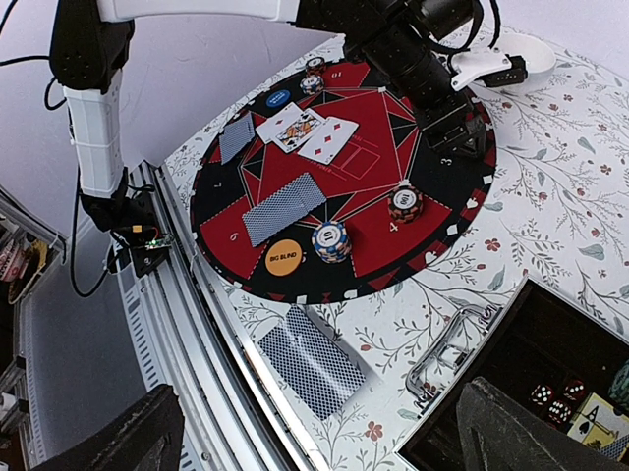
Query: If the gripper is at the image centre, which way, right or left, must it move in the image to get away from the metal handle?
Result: Left
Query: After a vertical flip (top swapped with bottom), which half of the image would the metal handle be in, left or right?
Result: Right
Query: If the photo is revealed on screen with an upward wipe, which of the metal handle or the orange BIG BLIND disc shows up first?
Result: The metal handle
